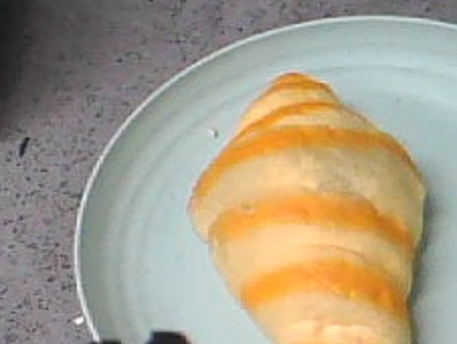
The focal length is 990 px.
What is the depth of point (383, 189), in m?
0.341
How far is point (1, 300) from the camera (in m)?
0.399
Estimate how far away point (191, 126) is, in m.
0.421
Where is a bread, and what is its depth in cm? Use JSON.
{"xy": [306, 209], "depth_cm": 33.4}
